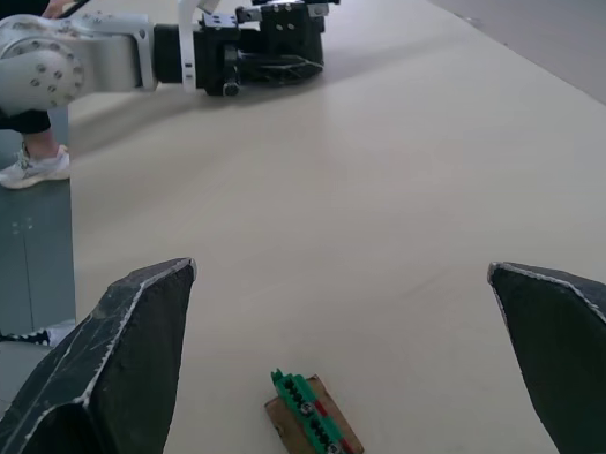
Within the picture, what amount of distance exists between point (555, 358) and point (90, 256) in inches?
11.15

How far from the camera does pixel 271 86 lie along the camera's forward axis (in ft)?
1.367

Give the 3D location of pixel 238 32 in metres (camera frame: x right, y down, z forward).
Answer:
(-0.055, -0.168, 0.387)

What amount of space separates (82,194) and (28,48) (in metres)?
0.119

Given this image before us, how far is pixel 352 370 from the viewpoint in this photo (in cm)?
21.6

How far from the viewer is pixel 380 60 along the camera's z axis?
42.8cm

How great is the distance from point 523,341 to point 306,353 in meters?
0.149

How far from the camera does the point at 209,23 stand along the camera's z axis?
1.241 ft

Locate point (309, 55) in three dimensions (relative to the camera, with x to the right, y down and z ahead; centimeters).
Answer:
(0.7, -15.5, 40.6)

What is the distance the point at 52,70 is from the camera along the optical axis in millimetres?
352

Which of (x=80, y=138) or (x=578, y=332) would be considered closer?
(x=578, y=332)

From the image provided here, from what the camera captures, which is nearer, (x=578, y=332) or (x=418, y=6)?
(x=578, y=332)

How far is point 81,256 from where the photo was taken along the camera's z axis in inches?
11.65

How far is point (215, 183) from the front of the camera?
12.99 inches

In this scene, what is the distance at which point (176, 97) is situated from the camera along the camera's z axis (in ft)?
1.387

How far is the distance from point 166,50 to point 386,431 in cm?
34.2

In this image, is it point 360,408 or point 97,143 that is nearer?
point 360,408

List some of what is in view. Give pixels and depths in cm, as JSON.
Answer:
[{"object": "block", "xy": [316, 423], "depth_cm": 19.3}]
